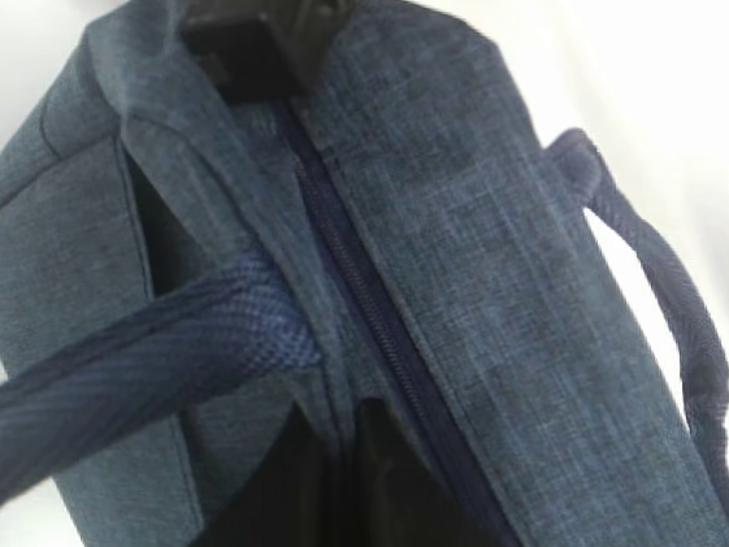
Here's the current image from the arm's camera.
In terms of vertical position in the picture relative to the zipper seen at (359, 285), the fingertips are further down.
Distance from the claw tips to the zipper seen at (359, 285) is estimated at 3 centimeters.
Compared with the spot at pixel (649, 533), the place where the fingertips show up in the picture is higher.
